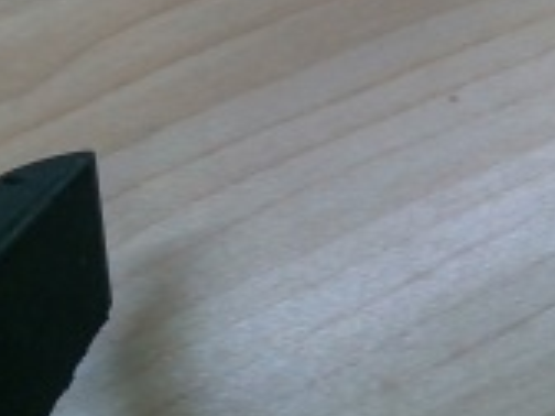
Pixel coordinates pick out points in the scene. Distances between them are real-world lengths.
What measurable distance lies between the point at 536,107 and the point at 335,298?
0.93 inches

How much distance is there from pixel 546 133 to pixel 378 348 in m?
0.023

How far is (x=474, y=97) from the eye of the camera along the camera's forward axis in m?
0.060

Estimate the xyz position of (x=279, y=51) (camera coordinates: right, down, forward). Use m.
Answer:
(0.000, -0.014, 0.063)

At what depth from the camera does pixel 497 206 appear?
0.184 feet

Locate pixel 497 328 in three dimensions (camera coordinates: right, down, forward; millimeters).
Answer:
(16, 9, 53)

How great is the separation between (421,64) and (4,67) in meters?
0.037

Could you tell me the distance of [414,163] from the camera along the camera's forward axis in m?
0.058

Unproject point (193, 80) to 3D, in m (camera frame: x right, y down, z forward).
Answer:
(-0.007, -0.011, 0.063)

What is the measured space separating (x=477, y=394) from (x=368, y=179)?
0.018m

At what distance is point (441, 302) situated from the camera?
5.4cm

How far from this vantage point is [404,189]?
2.25 inches

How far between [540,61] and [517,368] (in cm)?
2.6

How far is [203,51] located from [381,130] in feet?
0.058

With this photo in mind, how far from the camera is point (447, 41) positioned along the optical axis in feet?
0.203

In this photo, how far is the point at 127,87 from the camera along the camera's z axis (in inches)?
2.50

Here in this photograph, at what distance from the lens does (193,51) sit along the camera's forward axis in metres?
0.064

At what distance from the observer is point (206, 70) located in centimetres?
6.3
